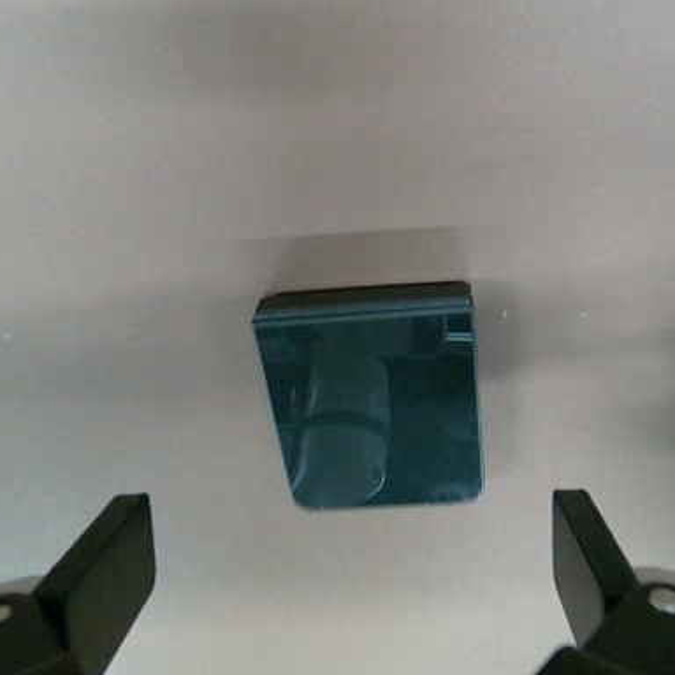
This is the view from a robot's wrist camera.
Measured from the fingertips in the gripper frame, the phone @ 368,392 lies 0 centimetres right, 0 centimetres up and 7 centimetres forward.
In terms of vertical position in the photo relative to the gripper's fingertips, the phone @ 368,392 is further up.
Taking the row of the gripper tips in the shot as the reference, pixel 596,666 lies below it.
